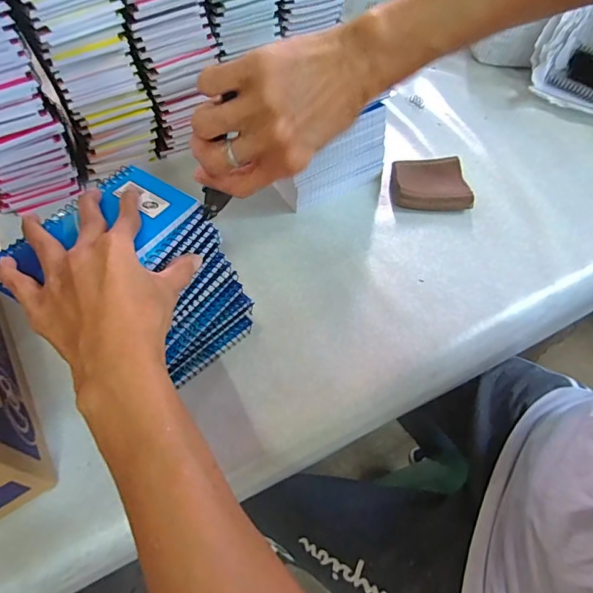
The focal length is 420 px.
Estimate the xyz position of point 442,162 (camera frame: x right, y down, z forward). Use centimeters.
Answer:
(19.0, -17.7, 54.5)

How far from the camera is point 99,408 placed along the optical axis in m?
0.22

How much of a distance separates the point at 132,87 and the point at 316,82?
0.35 metres

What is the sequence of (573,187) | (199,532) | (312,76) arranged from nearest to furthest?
(199,532)
(312,76)
(573,187)

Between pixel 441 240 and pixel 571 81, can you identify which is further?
pixel 571 81

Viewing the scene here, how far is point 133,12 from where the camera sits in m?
0.43

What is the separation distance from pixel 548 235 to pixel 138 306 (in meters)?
0.46

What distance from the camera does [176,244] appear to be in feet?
1.04

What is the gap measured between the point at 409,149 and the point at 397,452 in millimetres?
853

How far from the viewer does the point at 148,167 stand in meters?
0.58

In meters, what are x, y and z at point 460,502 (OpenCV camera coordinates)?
(0.187, 0.232, 0.502)

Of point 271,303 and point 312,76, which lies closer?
point 312,76

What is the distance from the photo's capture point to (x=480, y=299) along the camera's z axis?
1.465 ft

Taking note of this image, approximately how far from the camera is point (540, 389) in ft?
1.76

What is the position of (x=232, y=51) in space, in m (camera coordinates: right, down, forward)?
(-0.083, -0.318, 0.526)

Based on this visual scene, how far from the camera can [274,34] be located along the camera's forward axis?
538 mm

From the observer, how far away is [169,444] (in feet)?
0.69

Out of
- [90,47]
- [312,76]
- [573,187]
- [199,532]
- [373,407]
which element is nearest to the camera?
[199,532]

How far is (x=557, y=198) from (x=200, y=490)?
0.54 metres

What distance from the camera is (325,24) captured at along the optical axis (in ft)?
1.87

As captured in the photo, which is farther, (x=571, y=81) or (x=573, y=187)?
(x=571, y=81)

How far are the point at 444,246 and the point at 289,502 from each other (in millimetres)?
388

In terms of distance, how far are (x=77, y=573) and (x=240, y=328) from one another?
226 mm
